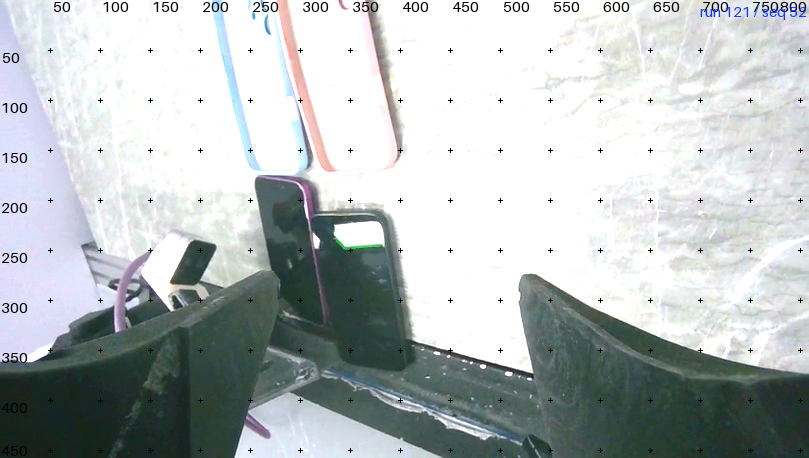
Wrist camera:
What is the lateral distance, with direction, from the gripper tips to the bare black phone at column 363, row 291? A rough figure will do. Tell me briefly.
Roughly 37 mm left for the bare black phone at column 363, row 291.

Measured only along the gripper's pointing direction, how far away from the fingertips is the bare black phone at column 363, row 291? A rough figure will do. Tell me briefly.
The bare black phone at column 363, row 291: 104 mm.

